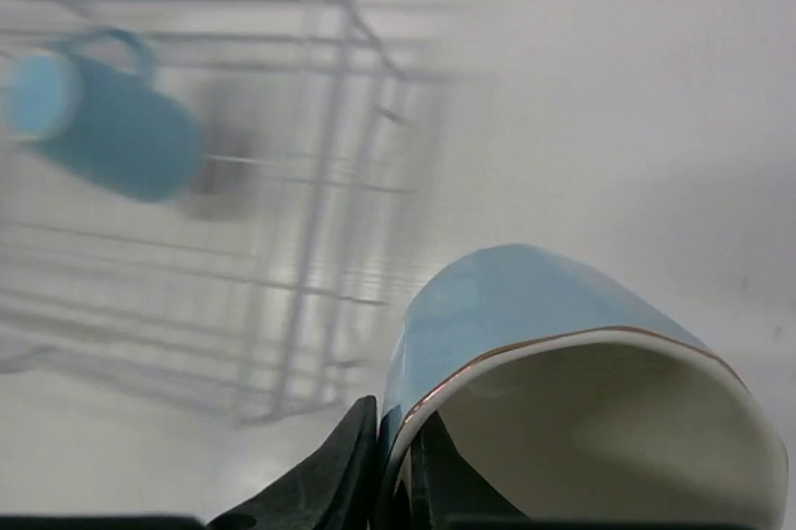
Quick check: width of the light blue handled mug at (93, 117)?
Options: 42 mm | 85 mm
85 mm
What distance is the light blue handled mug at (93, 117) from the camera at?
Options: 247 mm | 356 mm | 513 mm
356 mm
